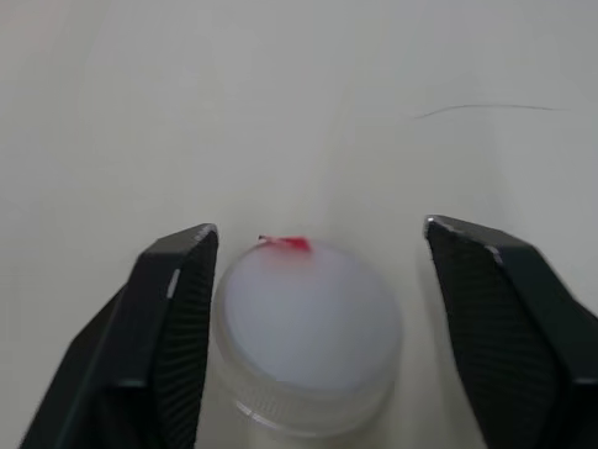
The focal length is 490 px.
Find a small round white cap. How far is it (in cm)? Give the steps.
Location: (307, 334)
Edges: (289, 433), (321, 242)
Apparent size = sqrt((321 - 289)^2 + (433 - 242)^2) = 194 px
Actual size ≈ 3.8 cm
Distance = focal length * actual size / apparent size = 490 * 3.8 / 194 = 9.6 cm
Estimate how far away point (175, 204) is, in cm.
13.7
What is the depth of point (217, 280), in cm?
11.1
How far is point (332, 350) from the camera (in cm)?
8.7
